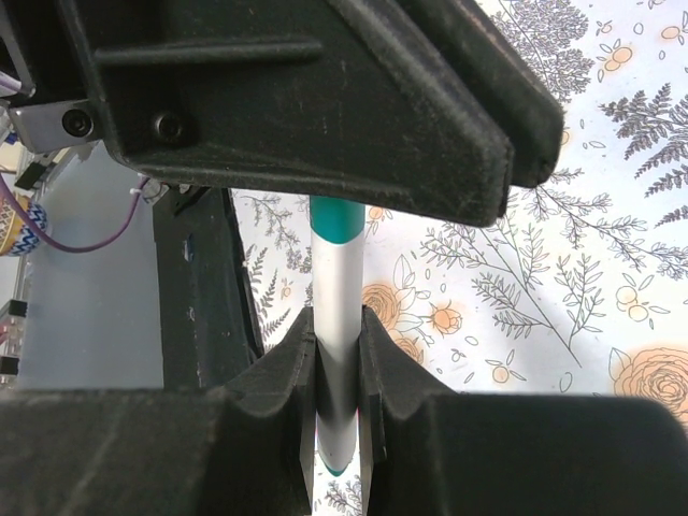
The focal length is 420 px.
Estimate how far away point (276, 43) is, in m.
0.07
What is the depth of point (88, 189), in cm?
73.2
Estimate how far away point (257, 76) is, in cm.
7.2
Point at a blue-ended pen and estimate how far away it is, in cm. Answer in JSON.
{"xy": [338, 220], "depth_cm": 9.3}
